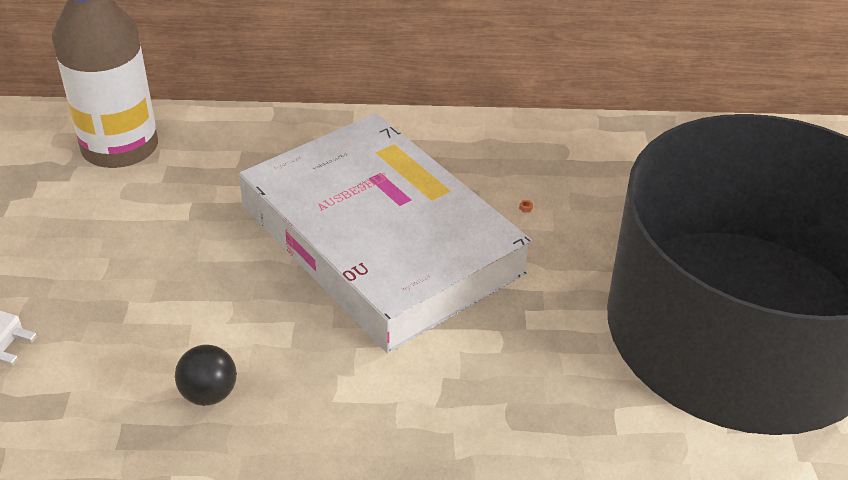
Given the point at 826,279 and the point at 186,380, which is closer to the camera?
the point at 186,380

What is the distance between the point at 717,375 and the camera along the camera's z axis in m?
0.66

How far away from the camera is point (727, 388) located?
663 mm

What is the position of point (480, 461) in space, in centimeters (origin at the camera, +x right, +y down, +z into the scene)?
(3.6, 14.1, 66.4)

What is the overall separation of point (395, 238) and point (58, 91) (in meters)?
0.70

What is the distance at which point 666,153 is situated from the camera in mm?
744

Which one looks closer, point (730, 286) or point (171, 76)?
point (730, 286)

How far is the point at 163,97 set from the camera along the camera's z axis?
1295 millimetres

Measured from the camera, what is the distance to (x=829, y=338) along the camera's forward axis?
2.024 ft

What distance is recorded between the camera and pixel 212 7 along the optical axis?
120.8 centimetres

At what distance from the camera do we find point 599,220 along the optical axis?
835 millimetres

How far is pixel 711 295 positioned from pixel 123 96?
480 millimetres

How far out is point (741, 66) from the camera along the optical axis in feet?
4.13

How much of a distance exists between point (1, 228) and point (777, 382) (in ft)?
1.90

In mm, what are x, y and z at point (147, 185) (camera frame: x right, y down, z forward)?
(-226, -44, 852)

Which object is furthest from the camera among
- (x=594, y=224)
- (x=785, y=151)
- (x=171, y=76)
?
(x=171, y=76)

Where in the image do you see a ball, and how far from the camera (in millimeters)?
(205, 375), 665 millimeters

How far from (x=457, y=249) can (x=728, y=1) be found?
2.026 feet
